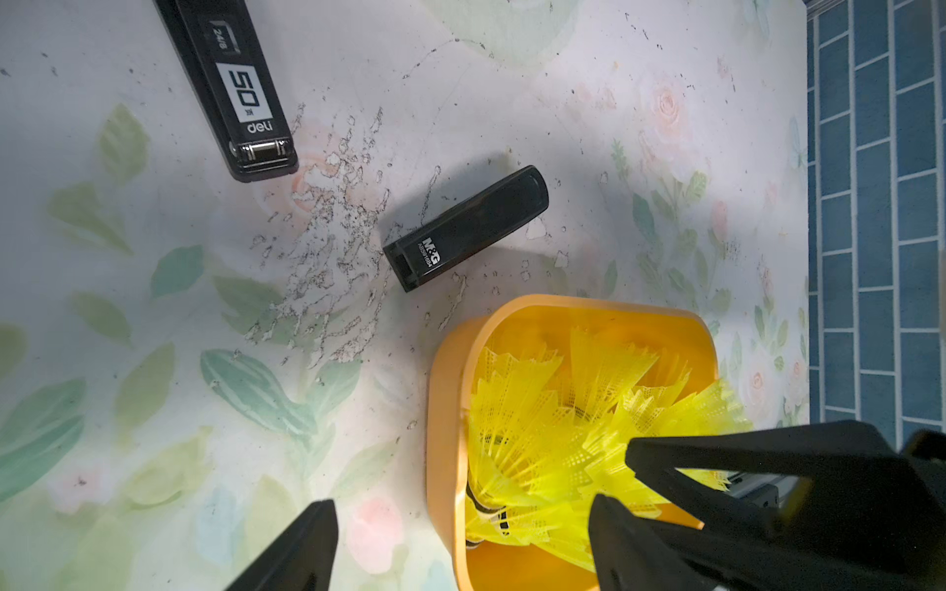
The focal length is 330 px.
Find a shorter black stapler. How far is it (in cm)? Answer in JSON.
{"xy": [466, 228], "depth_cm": 18.7}
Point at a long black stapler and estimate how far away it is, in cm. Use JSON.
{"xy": [225, 86], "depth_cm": 13.5}
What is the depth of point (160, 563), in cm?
15.1
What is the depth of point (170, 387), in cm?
15.3
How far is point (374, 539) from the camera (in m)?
0.20
